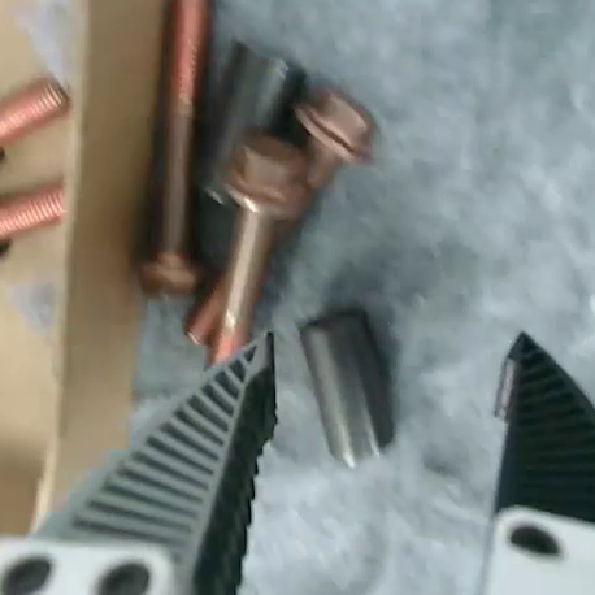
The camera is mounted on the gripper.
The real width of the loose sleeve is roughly 20 mm.
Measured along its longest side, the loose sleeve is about 39 mm.
